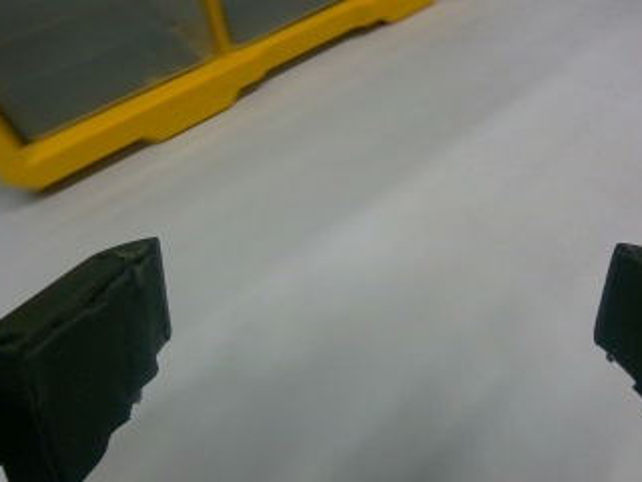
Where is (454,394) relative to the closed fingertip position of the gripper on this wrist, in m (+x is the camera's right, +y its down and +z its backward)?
(0.033, 0.047, -0.040)

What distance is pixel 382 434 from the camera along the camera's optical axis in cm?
14.8

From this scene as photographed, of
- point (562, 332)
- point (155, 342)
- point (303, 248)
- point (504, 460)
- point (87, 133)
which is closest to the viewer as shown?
point (155, 342)

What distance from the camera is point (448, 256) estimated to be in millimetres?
190

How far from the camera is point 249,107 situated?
10.72 inches

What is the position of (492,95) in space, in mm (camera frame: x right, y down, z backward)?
(104, -88, -258)

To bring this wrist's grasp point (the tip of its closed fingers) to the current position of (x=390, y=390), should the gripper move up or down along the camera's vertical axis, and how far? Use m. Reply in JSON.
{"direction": "down", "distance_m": 0.047}

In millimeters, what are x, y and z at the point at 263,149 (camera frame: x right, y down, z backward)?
(-32, -51, -247)

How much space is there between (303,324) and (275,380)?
25mm

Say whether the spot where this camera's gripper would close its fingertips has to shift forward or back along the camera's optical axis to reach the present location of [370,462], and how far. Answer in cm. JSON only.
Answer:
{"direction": "forward", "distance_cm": 3.0}

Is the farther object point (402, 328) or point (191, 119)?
point (191, 119)

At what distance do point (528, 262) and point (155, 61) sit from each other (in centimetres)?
21.7

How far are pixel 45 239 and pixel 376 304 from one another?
0.542ft

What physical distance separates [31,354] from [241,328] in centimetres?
12.5

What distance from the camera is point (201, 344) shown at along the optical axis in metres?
0.176

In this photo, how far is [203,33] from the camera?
0.815 ft

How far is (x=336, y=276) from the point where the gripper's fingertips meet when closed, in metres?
0.077

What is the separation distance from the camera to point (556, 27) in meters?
0.301

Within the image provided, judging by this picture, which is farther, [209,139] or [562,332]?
[209,139]

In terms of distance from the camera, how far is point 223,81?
10.26 inches

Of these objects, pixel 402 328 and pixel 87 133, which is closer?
pixel 402 328

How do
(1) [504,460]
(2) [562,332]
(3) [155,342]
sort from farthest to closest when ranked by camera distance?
(2) [562,332] → (1) [504,460] → (3) [155,342]

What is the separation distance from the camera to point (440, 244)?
0.194 meters

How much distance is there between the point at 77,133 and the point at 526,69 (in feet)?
0.874

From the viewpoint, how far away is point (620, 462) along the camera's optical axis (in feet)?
0.441

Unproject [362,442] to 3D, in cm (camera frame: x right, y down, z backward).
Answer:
(1.4, 6.8, -14.7)

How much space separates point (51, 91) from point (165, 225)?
0.085 meters
